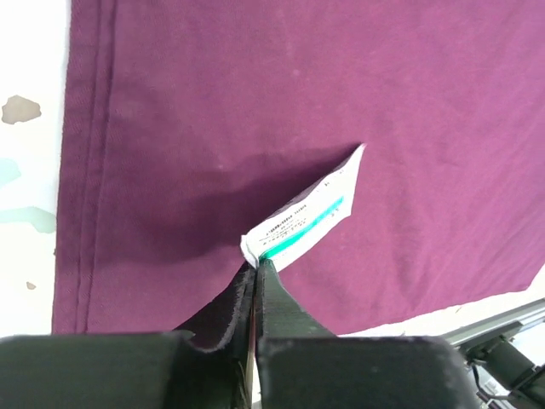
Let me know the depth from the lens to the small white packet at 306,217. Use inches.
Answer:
about 6.6 in
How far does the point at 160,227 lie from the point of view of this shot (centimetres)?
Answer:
about 14.2 cm
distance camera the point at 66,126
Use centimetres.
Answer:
about 10.6 cm
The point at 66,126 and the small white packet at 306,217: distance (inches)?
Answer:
about 4.2 in
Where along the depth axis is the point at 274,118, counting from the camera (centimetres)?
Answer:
about 14.1 cm
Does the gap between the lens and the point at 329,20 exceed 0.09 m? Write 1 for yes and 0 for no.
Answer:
1
